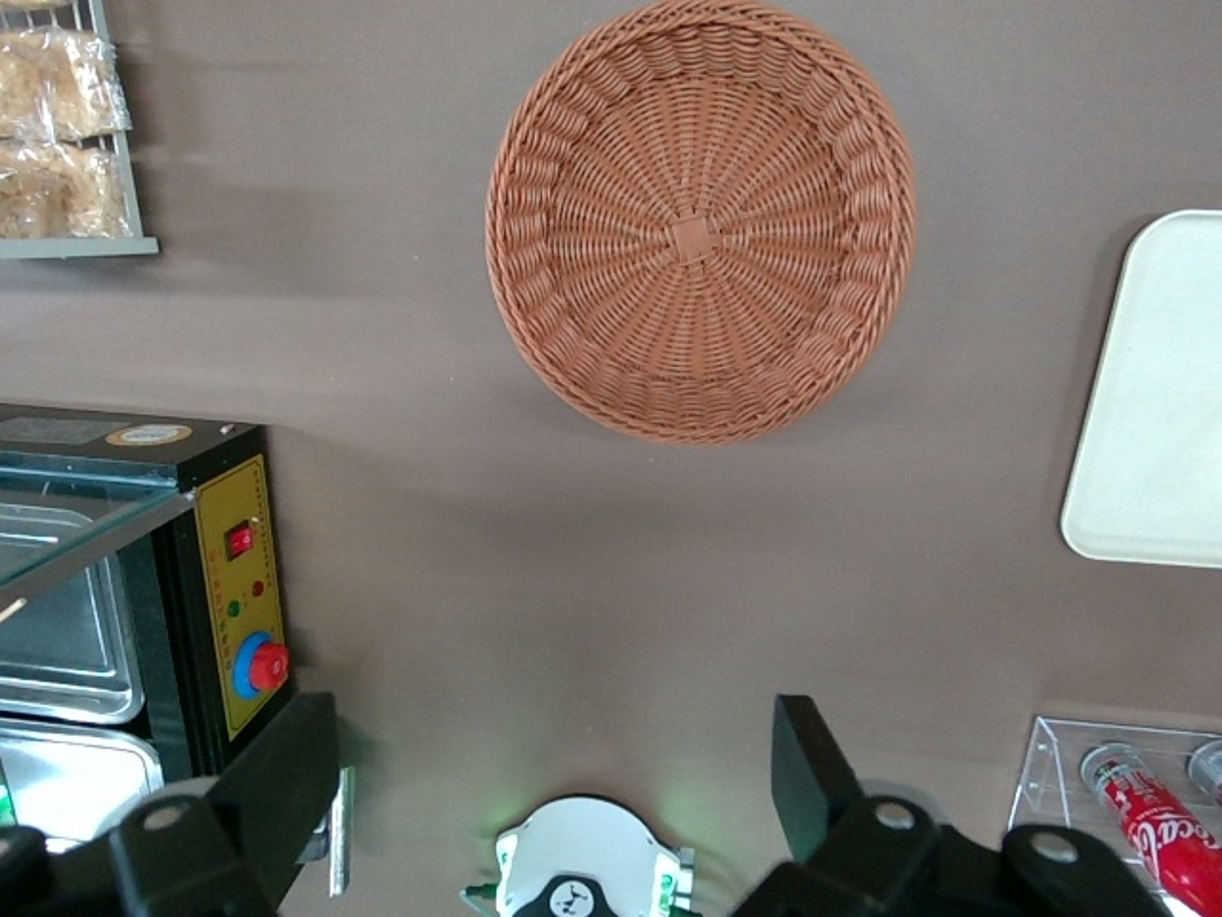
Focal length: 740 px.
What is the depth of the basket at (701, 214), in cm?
50.2
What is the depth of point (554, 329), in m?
0.565
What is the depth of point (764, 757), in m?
0.702
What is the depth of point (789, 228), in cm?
53.9
